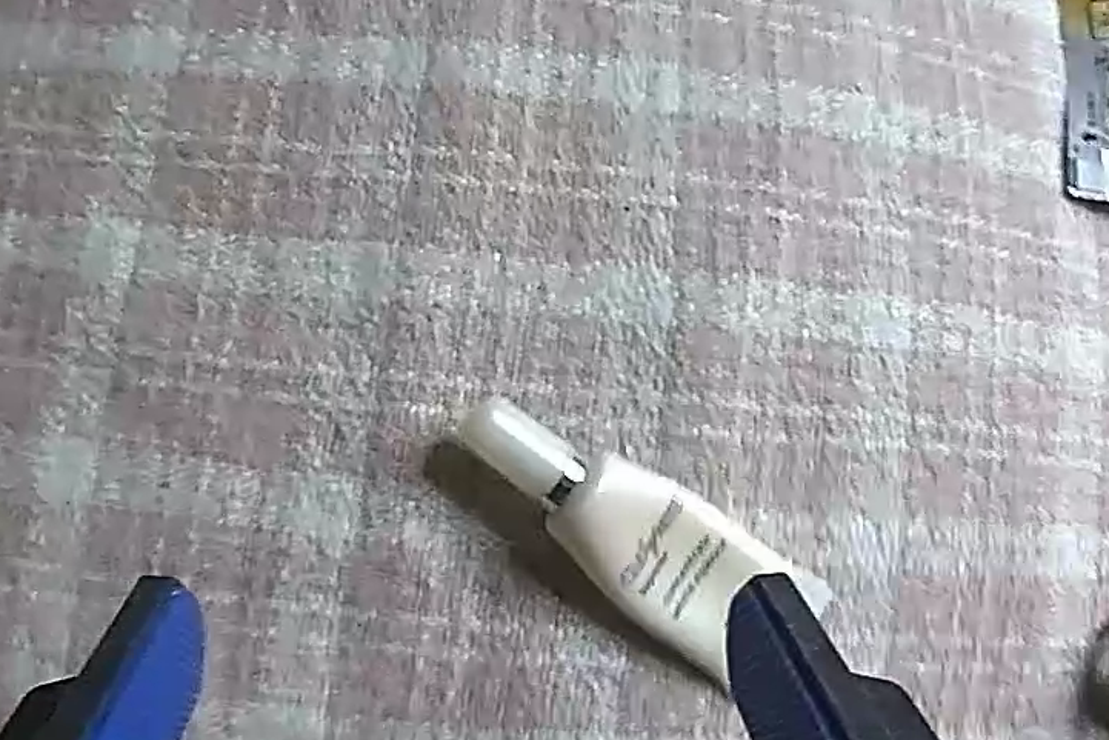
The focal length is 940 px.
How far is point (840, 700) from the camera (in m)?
0.085
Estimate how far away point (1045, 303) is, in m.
0.167
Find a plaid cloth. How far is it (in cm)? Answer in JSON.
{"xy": [169, 125], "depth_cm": 16.6}
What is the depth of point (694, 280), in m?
0.165
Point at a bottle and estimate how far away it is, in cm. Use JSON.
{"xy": [656, 548], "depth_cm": 14.6}
